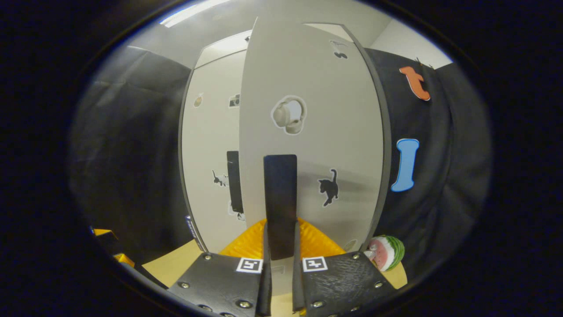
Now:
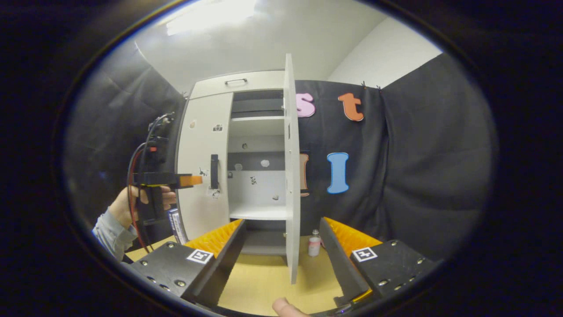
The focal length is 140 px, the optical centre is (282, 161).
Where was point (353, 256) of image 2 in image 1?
on the gripper
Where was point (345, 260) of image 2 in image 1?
on the gripper
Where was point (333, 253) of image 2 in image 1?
on the gripper
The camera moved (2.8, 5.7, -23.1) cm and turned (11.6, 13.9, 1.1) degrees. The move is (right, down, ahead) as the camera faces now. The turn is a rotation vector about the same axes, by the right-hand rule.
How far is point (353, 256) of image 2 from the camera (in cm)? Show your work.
Match in image 1: it moves with the camera, so can't triangulate
Depth: about 6.5 cm
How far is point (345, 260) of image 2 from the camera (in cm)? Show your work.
Match in image 1: it moves with the camera, so can't triangulate
Depth: about 6.7 cm
